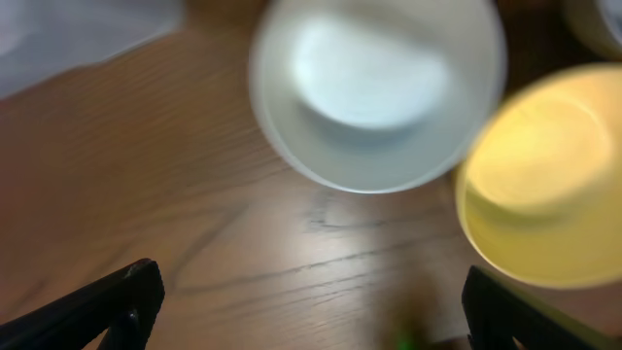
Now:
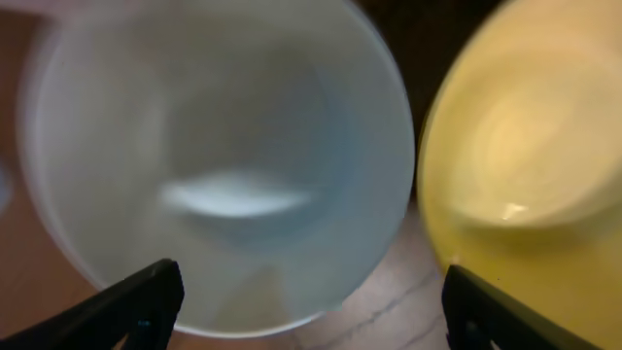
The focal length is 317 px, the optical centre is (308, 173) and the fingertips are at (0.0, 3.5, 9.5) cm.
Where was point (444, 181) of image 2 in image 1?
[470, 160]
